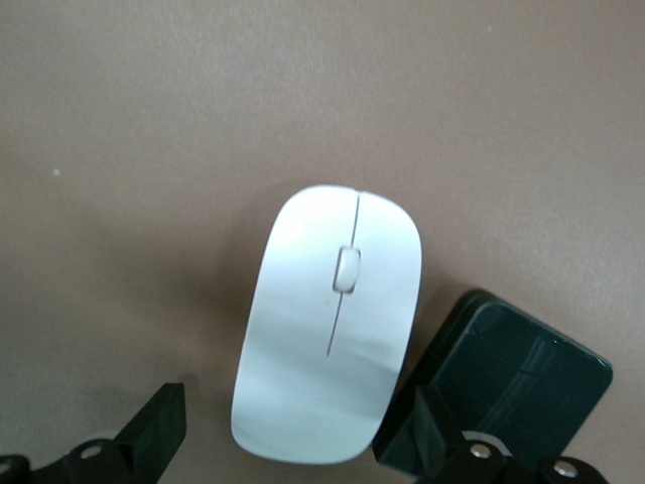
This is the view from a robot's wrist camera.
the spot at (488, 282) range from camera	0.163 m
the spot at (2, 191) depth from viewpoint	0.137 m
the black phone located at (514, 383) to the white mouse located at (328, 323) dist	0.083 m
the spot at (26, 173) camera range	0.137 m
distance between the spot at (565, 45) and the spot at (355, 392)	0.152 m
the black phone located at (514, 383) distance to camera	0.157 m
